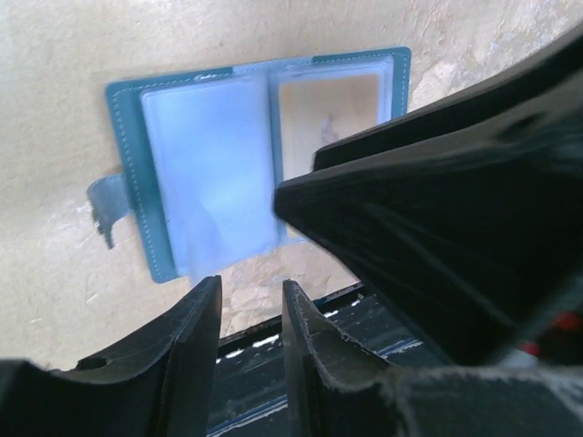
(1) Approach-axis distance from fingertips to the tan credit card, please. Roughly is fine.
Solution: Approximately 11 centimetres.
(2) Tell me whether the jaws would still fall short of the card holder located at (221, 129) once pushed 10 centimetres along their axis.
Solution: no
(3) How far should the hand move laterally to line up with the tan credit card? Roughly is fine.
Solution: 4 centimetres to the right or so.
(4) Left or right of the claw is the card holder located at (221, 129)?
Solution: Going by the photo, left.
